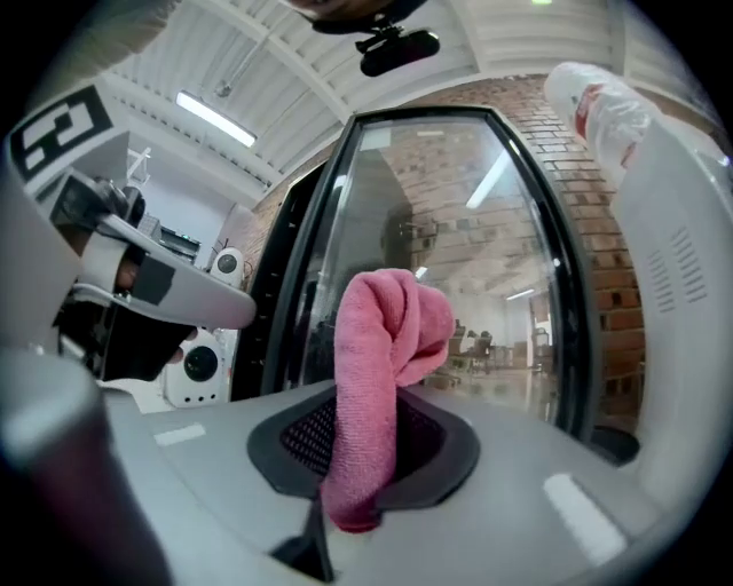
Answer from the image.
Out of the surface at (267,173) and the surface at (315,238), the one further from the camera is the surface at (267,173).
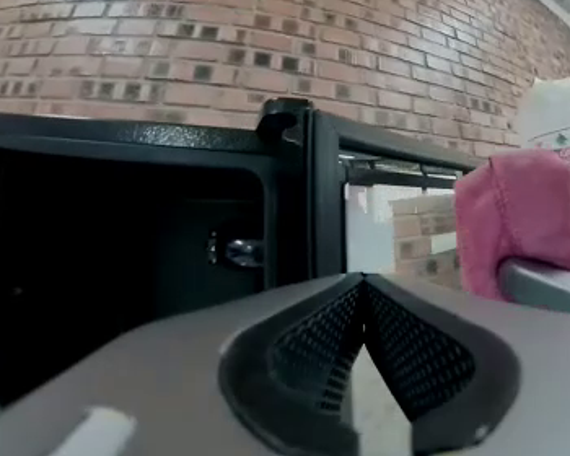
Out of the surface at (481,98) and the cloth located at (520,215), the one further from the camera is the surface at (481,98).
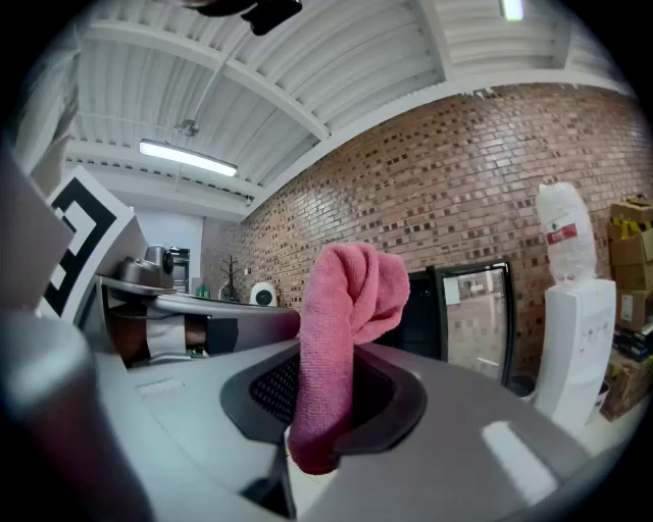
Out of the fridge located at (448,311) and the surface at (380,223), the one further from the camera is the surface at (380,223).
